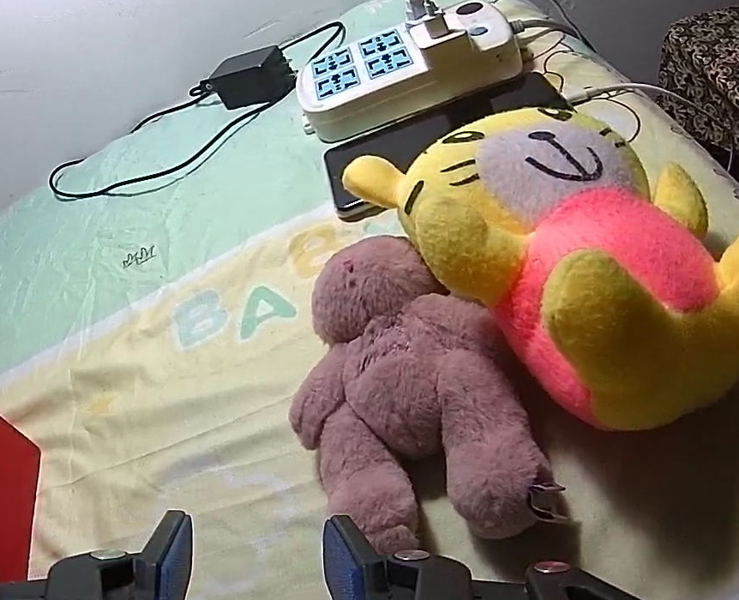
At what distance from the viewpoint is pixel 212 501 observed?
296mm

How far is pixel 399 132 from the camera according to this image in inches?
16.98

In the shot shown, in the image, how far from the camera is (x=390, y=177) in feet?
0.96

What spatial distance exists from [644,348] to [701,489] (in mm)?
84

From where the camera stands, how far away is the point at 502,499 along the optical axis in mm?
211

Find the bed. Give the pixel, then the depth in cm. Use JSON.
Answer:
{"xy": [120, 431], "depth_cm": 35.0}

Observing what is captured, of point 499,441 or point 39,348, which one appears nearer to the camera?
point 499,441

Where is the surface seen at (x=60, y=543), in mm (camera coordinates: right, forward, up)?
(-169, 307, -135)

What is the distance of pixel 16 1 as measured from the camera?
1.717 ft

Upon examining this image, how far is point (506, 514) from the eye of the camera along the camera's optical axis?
21.1cm

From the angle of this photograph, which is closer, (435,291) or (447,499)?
(447,499)

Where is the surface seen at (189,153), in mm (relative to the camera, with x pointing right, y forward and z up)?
(-158, 552, 134)

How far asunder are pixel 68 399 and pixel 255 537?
18.9 cm

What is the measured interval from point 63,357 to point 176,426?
0.14 meters

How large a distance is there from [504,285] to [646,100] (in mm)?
244

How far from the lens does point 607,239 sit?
219mm

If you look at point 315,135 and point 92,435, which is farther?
point 315,135

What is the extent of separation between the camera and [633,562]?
0.688 ft
